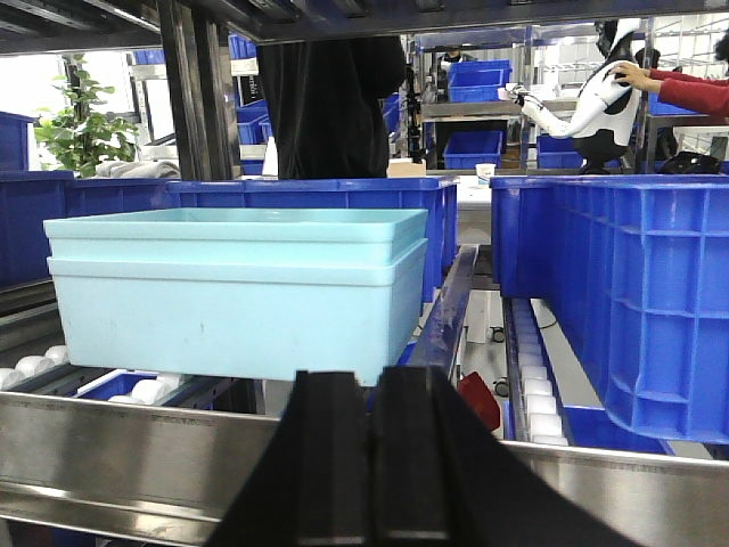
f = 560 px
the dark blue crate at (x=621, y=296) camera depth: 39 centimetres.
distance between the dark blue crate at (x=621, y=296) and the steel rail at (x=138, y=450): 34 centimetres.
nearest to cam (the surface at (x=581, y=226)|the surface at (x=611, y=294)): The surface at (x=611, y=294).
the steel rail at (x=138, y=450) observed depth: 38 centimetres.
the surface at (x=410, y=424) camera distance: 10 centimetres.
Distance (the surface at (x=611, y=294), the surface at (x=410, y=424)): 35 centimetres.
